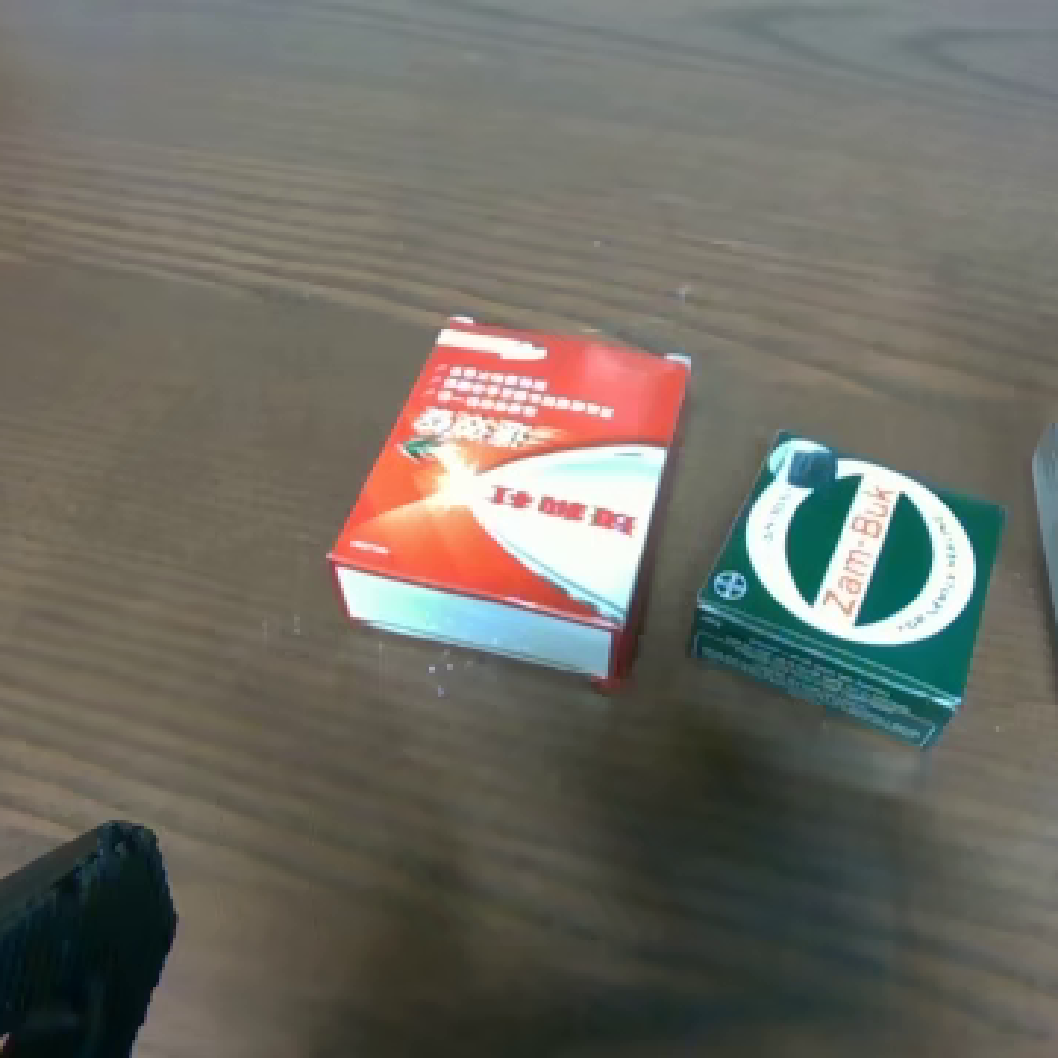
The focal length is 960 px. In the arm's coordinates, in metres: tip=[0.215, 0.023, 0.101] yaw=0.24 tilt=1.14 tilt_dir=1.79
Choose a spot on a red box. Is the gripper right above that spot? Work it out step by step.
Red box: pixel (489, 553)
Spot straight below the gripper: below the image
Offset right in the image ≈ -0.020 m
Offset up in the image ≈ 0.102 m
Image right, in the arm's axes = (cos(yaw), sin(yaw)) = (cos(0.24), sin(0.24)) = (0.971, 0.238)
Image up, in the arm's axes = (-sin(yaw), cos(yaw)) = (-0.238, 0.971)
Move = offset right · image right + offset up · image up = -0.020 · (0.971, 0.238) + 0.102 · (-0.238, 0.971) = (-0.044, 0.094) m
Goal = tip + move = (0.215, 0.023) + (-0.044, 0.094) = (0.171, 0.117) m
Length of the move = √((-0.044)² + 0.094²) = 0.104 m
Lined up (within 0.02 m)? 0.104 ≥ 0.02, so no
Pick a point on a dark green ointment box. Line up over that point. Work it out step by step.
Dark green ointment box: pixel (847, 577)
Spot straight below the gripper: below the image
Offset right in the image ≈ 0.065 m
Offset up in the image ≈ 0.100 m
Image right, in the arm's axes = (cos(yaw), sin(yaw)) = (cos(0.24), sin(0.24)) = (0.971, 0.238)
Image up, in the arm's axes = (-sin(yaw), cos(yaw)) = (-0.238, 0.971)
Move = offset right · image right + offset up · image up = 0.065 · (0.971, 0.238) + 0.100 · (-0.238, 0.971) = (0.039, 0.113) m
Goal = tip + move = (0.215, 0.023) + (0.039, 0.113) = (0.254, 0.136) m
Length of the move = √(0.039² + 0.113²) = 0.120 m
Lined up already (within 0.02 m)? 0.120 ≥ 0.02, so no
